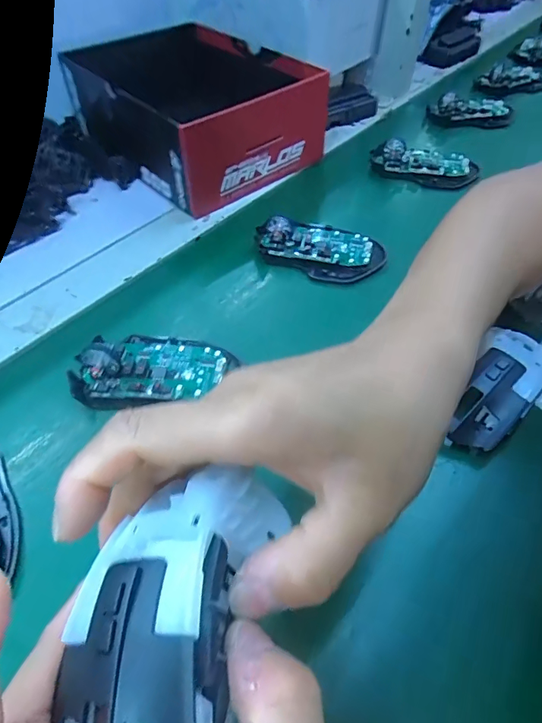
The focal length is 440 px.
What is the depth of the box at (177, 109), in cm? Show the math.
Edges: (73, 89), (329, 89)
True size ~ 29.5 cm
Size in the image = 329 - 73 = 256 px
Depth = focal length * true size / size in the image = 440 * 29.5 / 256 = 50.7 cm
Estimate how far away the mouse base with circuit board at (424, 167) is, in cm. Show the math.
Edges: (370, 153), (478, 179)
True size ~ 12.4 cm
Size in the image = sqrt((478 - 370)**2 + (179 - 153)**2) = 111 px
Depth = focal length * true size / size in the image = 440 * 12.4 / 111 = 49.2 cm
